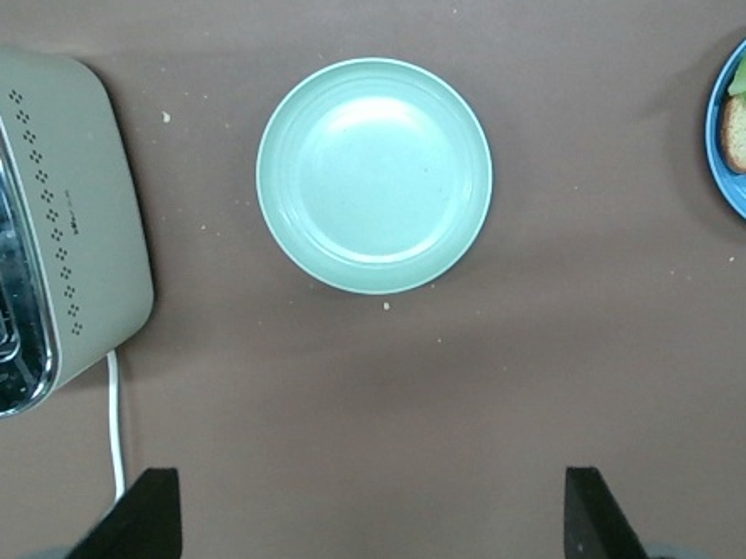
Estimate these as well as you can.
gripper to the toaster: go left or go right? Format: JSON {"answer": "left"}
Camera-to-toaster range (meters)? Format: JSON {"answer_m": 0.393}
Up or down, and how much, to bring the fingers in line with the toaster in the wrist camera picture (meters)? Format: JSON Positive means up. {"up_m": 0.079}
